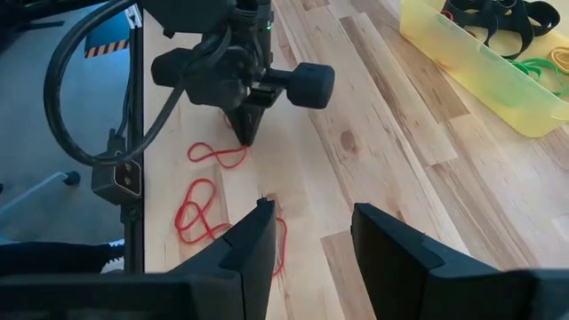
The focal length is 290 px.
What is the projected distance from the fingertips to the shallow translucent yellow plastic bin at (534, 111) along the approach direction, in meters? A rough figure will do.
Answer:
Approx. 0.20 meters.
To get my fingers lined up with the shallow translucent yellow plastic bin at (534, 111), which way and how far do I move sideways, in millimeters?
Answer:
239 millimeters to the right.
